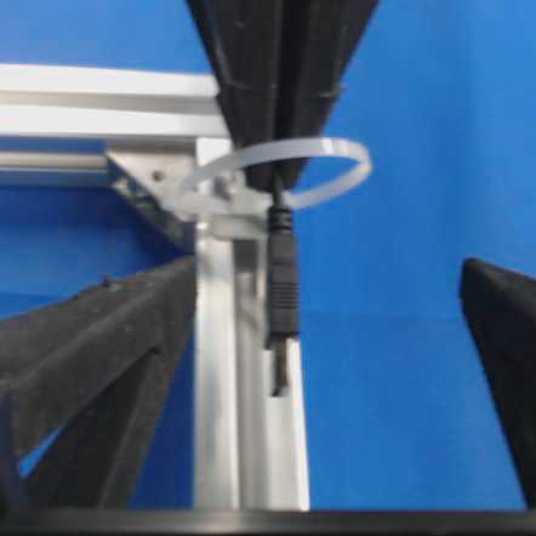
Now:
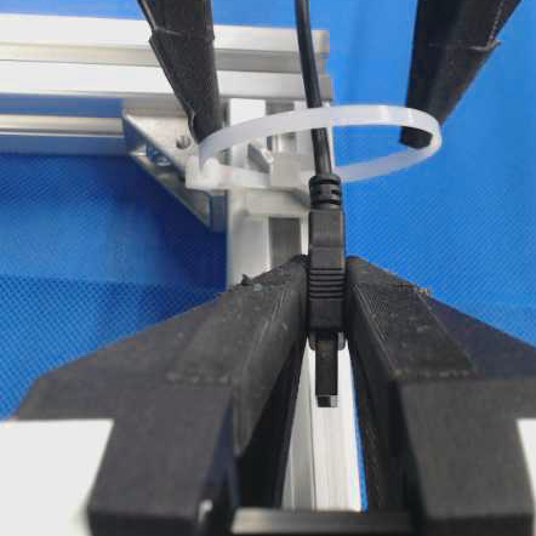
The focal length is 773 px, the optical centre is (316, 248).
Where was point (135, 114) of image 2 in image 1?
[117, 152]
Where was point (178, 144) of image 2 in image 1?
[155, 178]
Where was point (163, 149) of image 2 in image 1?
[140, 182]
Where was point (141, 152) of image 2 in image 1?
[121, 184]
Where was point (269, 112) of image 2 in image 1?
[234, 149]
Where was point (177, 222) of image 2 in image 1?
[153, 246]
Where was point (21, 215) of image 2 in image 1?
[13, 239]
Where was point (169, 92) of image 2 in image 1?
[146, 132]
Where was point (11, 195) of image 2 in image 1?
[5, 222]
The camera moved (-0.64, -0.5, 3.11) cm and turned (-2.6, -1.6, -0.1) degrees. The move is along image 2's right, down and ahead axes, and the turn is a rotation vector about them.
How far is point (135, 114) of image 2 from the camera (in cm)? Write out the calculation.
In image 1: (117, 152)
Lens distortion: small
Corrected for the turn = (117, 152) rotated by (2.6, 1.6, 0.1) degrees = (139, 117)
Parallax in x = 139 - 135 = 4 px, too small to triangulate
Depth by eye ≈ 21.9 cm
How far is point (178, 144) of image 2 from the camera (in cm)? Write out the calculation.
In image 1: (155, 178)
Lens distortion: small
Corrected for the turn = (155, 178) rotated by (2.6, 1.6, 0.1) degrees = (177, 143)
Parallax in x = 177 - 178 = -1 px, too small to triangulate
Depth by eye ≈ 21.4 cm
